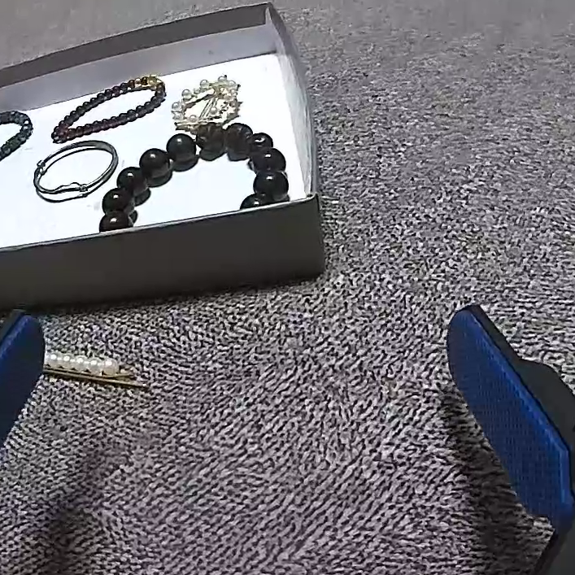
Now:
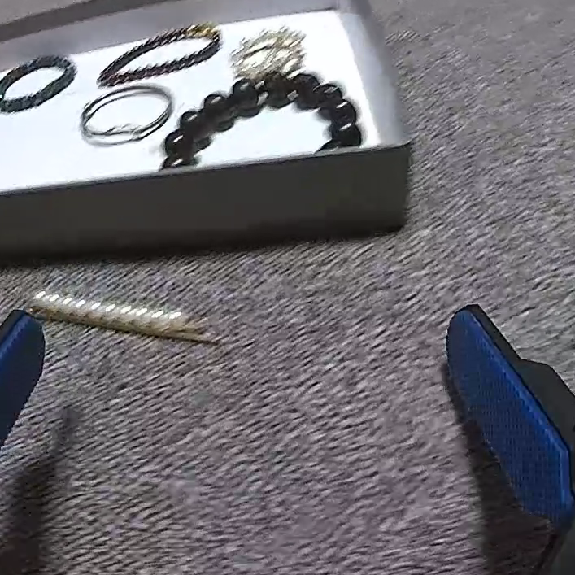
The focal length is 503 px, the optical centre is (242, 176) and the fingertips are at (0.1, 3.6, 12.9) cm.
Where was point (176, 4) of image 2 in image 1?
[124, 56]
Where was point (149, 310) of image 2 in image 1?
[88, 358]
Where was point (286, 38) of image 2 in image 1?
[224, 88]
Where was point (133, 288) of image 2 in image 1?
[75, 338]
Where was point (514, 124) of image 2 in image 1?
[442, 161]
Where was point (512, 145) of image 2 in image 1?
[438, 182]
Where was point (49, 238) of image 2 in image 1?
[3, 294]
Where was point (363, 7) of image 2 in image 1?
[294, 53]
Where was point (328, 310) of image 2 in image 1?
[243, 357]
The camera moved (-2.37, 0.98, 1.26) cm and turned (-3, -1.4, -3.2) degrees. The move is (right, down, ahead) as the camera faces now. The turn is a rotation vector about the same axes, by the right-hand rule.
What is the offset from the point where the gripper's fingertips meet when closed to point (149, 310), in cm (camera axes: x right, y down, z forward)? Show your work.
In image 1: (88, 358)
Lens distortion: too large to triangulate
Depth ≈ 15.2 cm
Right of the camera ≈ -2.9 cm
Down from the camera ≈ 4.2 cm
From the fingertips = (right, down, depth) - fingertips = (-2.9, 4.2, 15.2) - (0.1, 3.6, 12.9) = (-3.0, 0.6, 2.3) cm
Would closing now pinch that exact spot? no
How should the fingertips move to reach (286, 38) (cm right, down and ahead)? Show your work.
In image 1: (224, 88)
Lens distortion: small
Corrected for the turn = (224, 88) rotated by (3, 1.4, 3.2) degrees = (242, 60)
Disparity in x = 242 - 286 = -44 px
Pixels from centre = 242 - 242 = 0 px
Depth = (focal length · move right - pixels from centre · move ahead) / disparity = (503 · (-2.37) - 0 · 1.26) / (-44) = (-1192.11 - 0) / (-44) = -1192.11 / (-44) = 27.1 cm
Right of the camera ≈ 2.4 cm
Down from the camera ≈ -7.6 cm
From the fingertips = (right, down, depth) - fingertips = (2.4, -7.6, 27.1) - (0.1, 3.6, 12.9) = (2.3, -11.2, 14.2) cm
Would closing now pinch that exact spot? no
